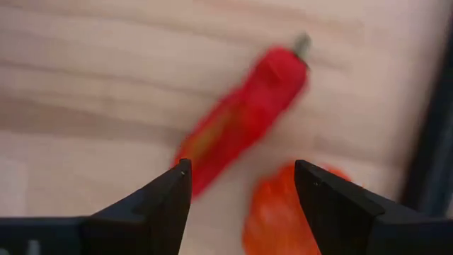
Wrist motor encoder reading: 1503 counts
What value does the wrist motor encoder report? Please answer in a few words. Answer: 1503 counts.
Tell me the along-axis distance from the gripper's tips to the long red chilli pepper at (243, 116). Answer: Around 1.8 inches to go.
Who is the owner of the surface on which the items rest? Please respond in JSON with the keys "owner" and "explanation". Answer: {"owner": null, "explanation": "The owner of the surface cannot be determined from the photograph."}
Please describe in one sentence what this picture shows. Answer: The picture shows a red chilli pepper and a rounded orange-red object on a pale, wood-like surface, with dark gripper fingers at the lower edge.
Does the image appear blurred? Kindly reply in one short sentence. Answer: Yes, the image appears blurred.
